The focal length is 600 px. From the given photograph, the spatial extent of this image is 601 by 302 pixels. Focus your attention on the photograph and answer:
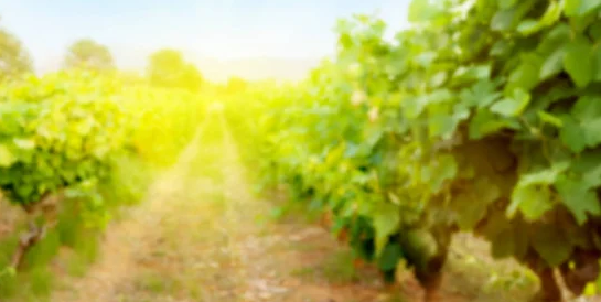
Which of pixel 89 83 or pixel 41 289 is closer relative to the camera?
pixel 41 289

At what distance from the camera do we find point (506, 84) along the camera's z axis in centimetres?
247

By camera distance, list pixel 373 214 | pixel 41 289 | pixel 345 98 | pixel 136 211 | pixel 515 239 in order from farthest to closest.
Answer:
1. pixel 136 211
2. pixel 41 289
3. pixel 345 98
4. pixel 373 214
5. pixel 515 239

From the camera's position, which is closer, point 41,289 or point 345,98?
point 345,98

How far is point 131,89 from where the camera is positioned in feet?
54.4

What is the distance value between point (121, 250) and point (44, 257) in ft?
5.53

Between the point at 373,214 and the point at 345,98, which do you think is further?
the point at 345,98

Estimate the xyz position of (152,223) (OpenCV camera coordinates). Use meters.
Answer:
(-2.35, 1.15, 9.49)

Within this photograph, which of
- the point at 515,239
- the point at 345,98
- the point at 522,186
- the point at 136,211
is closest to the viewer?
the point at 522,186

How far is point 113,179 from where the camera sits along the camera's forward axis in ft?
30.4

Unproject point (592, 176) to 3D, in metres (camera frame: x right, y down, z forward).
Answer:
(0.97, 0.09, 2.00)

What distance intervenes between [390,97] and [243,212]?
7.52 metres

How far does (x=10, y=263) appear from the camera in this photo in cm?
601

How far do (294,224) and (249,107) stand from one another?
11.1 metres

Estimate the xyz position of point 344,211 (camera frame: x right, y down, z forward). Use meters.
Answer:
(0.35, 0.47, 4.71)

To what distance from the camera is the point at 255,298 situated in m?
6.28

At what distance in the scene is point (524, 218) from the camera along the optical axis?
267 cm

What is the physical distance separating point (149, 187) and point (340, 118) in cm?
832

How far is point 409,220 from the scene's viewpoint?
11.9 feet

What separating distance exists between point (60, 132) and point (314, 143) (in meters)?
2.71

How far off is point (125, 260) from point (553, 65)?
6474 mm

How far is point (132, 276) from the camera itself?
6952 mm

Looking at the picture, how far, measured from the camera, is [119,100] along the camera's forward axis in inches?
333
